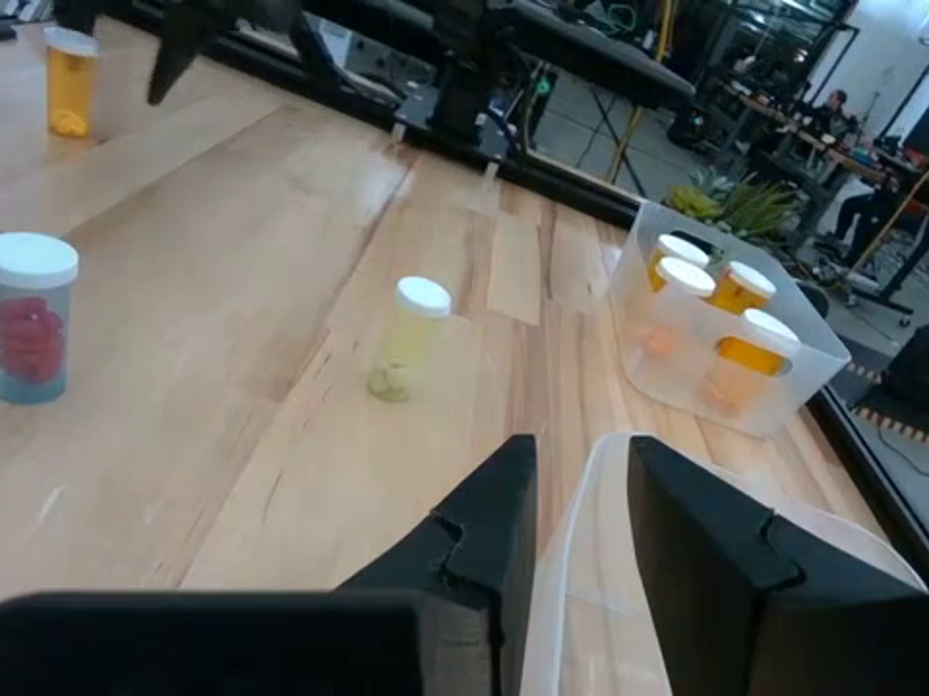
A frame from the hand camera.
the depth at the white ribbed cap located at column 682, row 273? Round it. 0.47 meters
How far forward until the jaws are level with the pale yellow bottle located at column 424, row 300? Round it. 0.19 meters
The pale yellow bottle located at column 424, row 300, relative to the gripper: left side or right side? left
